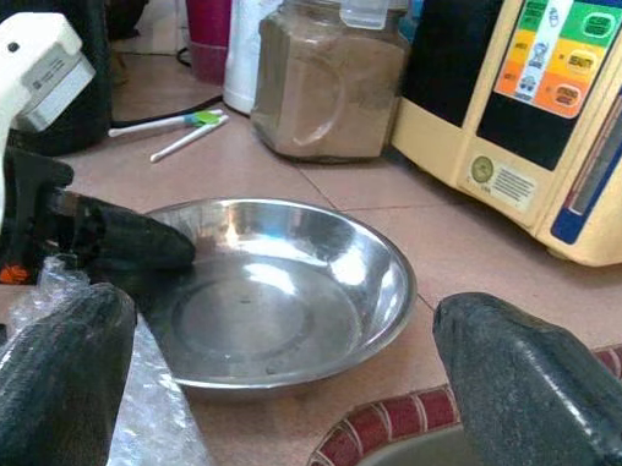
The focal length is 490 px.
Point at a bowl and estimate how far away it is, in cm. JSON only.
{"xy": [296, 292], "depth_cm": 28.4}
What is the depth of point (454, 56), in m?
0.376
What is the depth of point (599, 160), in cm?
28.7
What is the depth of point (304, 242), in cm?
30.9
